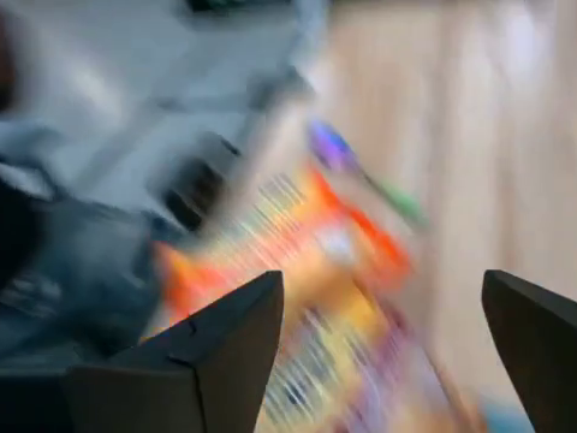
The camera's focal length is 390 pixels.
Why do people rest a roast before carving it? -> Resting helps the meat hold on to its juices when it is cut.
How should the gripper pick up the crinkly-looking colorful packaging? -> Close on it gently and use only enough force to hold it, so that whatever may be inside isn't crushed.
How far is the orange packet at (283, 260) from the end effector fingertips? -> 5.2 in
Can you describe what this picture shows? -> It is a blurry view past two dark gripper fingers of colorful orange and yellow packaging on a light wooden surface, with a thin purple and green object beside it and dark and grey things to the left.
